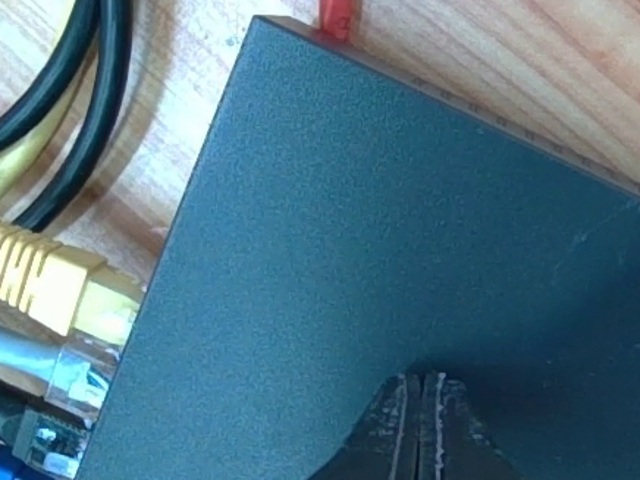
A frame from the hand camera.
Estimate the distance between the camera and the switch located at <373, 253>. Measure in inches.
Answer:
About 5.7 inches.
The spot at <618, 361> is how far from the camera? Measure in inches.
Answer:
About 5.5 inches.
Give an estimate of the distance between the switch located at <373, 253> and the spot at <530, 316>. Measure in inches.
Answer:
About 1.0 inches.
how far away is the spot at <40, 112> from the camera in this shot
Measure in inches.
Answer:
About 7.3 inches.
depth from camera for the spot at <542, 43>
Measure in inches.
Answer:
About 6.4 inches.
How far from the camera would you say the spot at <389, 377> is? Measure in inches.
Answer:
About 5.9 inches.
